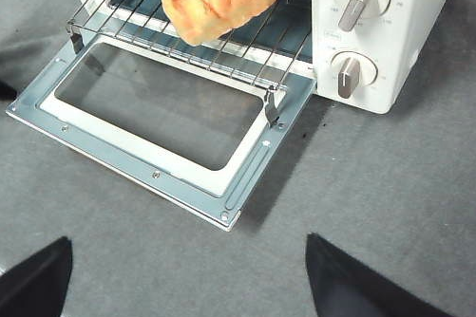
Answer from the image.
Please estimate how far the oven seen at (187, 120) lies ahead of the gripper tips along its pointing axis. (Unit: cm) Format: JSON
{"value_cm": 34}
